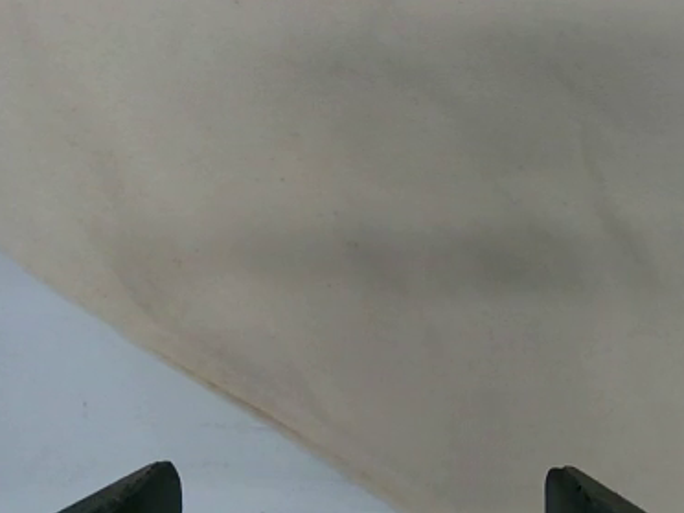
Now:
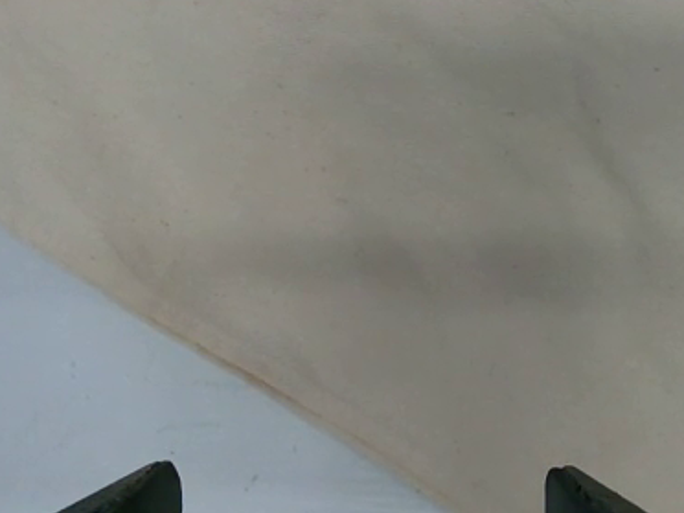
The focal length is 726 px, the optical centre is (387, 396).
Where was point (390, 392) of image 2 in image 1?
[395, 430]
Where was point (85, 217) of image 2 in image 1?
[98, 256]
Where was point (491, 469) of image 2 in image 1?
[493, 506]
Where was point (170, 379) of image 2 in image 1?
[178, 414]
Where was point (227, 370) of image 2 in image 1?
[235, 406]
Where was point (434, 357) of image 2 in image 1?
[439, 398]
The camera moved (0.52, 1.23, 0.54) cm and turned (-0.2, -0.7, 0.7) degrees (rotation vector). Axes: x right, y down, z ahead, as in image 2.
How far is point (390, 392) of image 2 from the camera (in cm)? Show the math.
In image 1: (395, 430)
Lens distortion: small
With the camera's turn undone = (395, 430) rotated by (0.2, 0.7, -0.7) degrees = (404, 427)
Parallax in y = 427 - 392 = 35 px
Pixels from centre = 427 - 396 = 31 px
Depth = (focal length · move down - pixels from centre · move ahead) / parallax = (726 · 1.23 - 31 · 0.54) / 35 = (892.98 - 16.74) / 35 = 876.24 / 35 = 25.0 cm
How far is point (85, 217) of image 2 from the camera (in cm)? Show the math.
In image 1: (98, 256)
Lens distortion: small
With the camera's turn undone = (98, 256) rotated by (0.2, 0.7, -0.7) degrees = (106, 258)
Parallax in y = 258 - 217 = 41 px
Pixels from centre = 258 - 396 = -138 px
Depth = (focal length · move down - pixels from centre · move ahead) / parallax = (726 · 1.23 - (-138) · 0.54) / 41 = (892.98 - (-74.52)) / 41 = 967.5 / 41 = 23.6 cm
